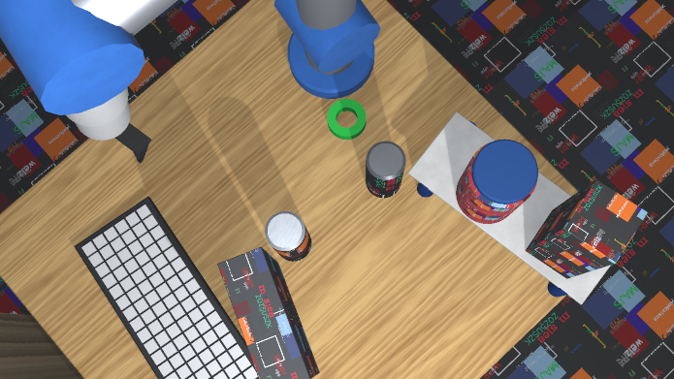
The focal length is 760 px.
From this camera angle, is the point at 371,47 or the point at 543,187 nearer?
the point at 543,187

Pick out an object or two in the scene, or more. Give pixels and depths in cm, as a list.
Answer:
- jar (497,181): 90.6 cm
- box (268,321): 90.0 cm
- keyboard (176,324): 108.6 cm

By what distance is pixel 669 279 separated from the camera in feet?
5.716

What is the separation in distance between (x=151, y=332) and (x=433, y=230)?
433mm

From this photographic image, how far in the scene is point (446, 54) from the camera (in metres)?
1.869

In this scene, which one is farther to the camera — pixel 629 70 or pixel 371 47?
pixel 629 70

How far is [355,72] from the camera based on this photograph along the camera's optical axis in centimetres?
113.1

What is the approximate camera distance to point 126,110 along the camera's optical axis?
851 millimetres

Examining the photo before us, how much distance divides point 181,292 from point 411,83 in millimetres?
463

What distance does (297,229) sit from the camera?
3.236 ft

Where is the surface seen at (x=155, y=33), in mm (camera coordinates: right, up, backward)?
(-453, 390, -1907)

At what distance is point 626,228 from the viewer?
835 mm

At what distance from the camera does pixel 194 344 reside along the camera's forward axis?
107.7cm

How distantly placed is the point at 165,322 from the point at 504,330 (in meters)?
0.486

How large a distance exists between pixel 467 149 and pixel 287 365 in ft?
1.314

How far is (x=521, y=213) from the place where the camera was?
3.438ft

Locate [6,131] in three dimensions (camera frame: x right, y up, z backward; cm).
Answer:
(-81.1, 14.3, -186.9)
